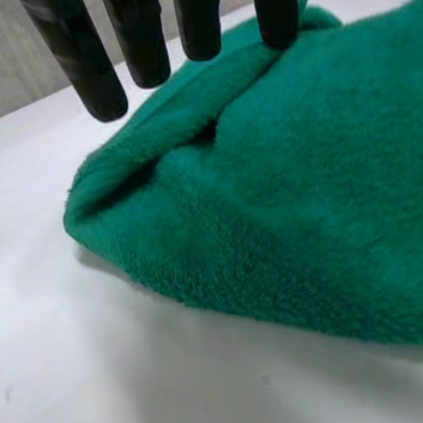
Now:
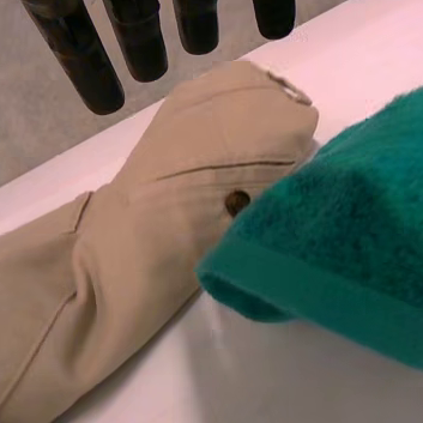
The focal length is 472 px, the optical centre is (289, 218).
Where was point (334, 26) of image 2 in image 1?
[64, 107]
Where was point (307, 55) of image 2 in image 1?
[24, 141]
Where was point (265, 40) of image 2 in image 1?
out of view
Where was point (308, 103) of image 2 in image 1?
out of view
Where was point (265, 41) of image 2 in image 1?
out of view
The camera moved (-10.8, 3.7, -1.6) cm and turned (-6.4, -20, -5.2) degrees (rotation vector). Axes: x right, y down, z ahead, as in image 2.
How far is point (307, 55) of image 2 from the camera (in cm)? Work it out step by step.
Match in image 1: (24, 141)
Lens distortion: small
Corrected for the turn = (24, 141) rotated by (6.4, 20, 5.2) degrees = (217, 83)
Shift in x = 217 - 307 = -90 px
Pixels from centre = 217 - 289 = -72 px
Depth = (focal length * move right - pixels from centre * move ahead) / shift = (472 * (-10.8) - (-72) * (-1.6)) / (-90) = (-5097.6 - 115.2) / (-90) = -5212.8 / (-90) = 57.9 cm
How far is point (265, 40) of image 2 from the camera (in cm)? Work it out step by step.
Match in image 1: out of view, so can't triangulate
Depth: about 68.3 cm
